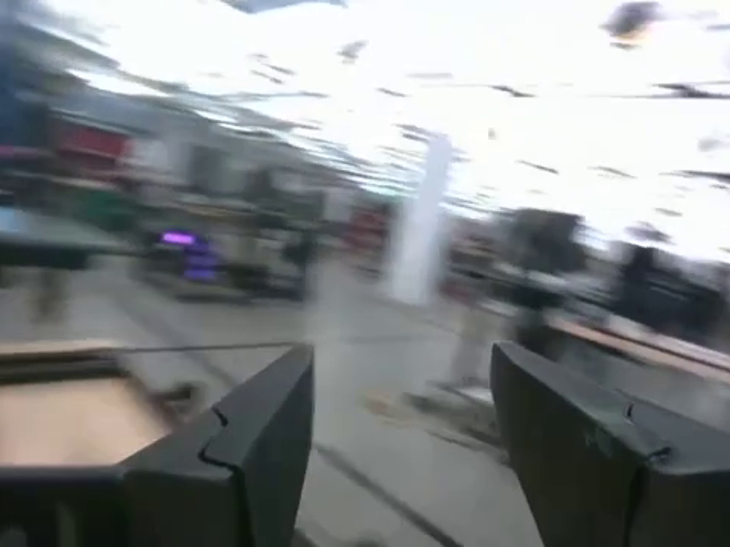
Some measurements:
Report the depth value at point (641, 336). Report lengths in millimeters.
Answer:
~2838 millimeters
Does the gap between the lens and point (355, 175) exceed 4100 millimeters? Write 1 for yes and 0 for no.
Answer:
1
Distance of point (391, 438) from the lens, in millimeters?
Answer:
~2892 millimeters
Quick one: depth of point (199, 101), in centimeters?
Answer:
~504 centimeters
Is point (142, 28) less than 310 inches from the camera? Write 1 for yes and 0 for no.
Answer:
1
